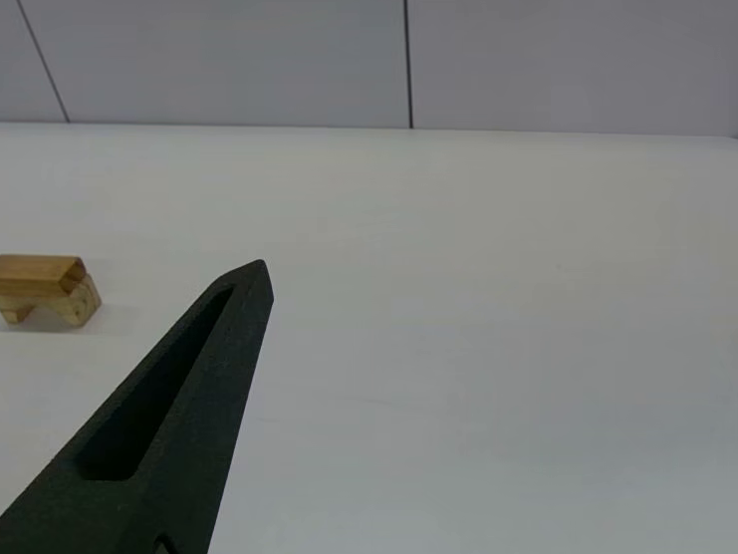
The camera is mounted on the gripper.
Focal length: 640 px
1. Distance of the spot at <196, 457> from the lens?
Approx. 9.2 cm
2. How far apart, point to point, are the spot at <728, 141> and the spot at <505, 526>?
Approx. 51.7 cm
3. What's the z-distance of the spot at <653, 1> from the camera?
Approx. 56.9 cm
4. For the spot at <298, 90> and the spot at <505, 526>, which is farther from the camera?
The spot at <298, 90>
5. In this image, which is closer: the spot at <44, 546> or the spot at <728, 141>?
The spot at <44, 546>
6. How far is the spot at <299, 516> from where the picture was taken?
Approx. 32.2 cm
